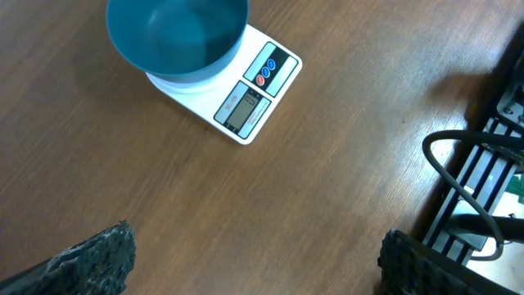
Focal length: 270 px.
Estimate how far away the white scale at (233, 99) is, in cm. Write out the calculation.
Physical size ≈ 15.3 cm
Edge pixels: (196, 113), (253, 28)
Size in the image = sqrt((253 - 196)^2 + (113 - 28)^2) = 102 px
Depth = focal length * physical size / size in the image = 270 * 15.3 / 102 = 40.5 cm
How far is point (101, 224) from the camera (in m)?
0.369
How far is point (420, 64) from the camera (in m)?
0.404
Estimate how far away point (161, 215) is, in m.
0.369
